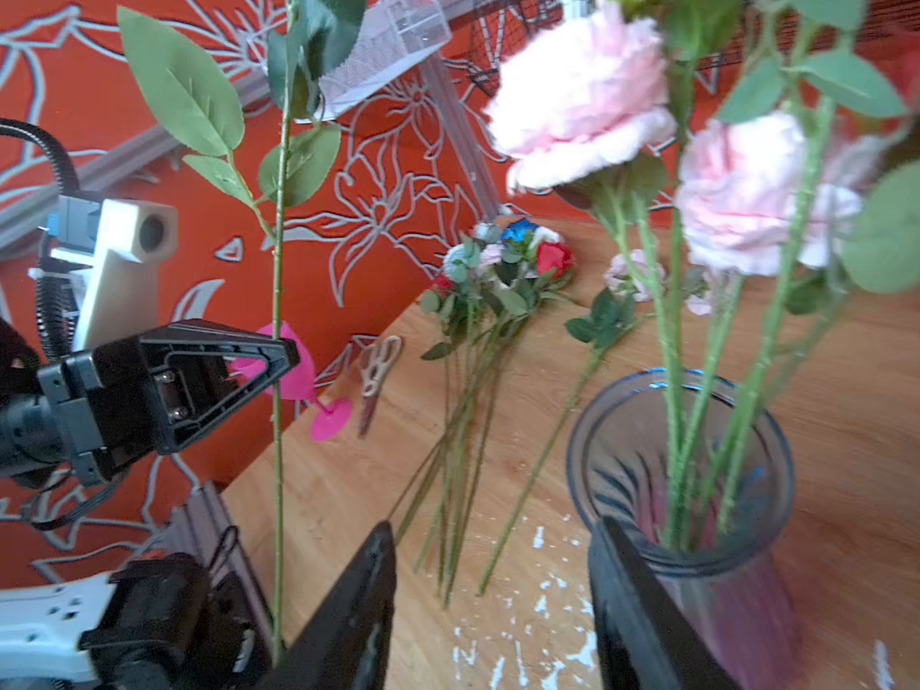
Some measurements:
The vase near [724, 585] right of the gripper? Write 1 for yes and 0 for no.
1

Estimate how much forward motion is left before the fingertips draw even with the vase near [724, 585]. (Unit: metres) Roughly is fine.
0.04 metres.

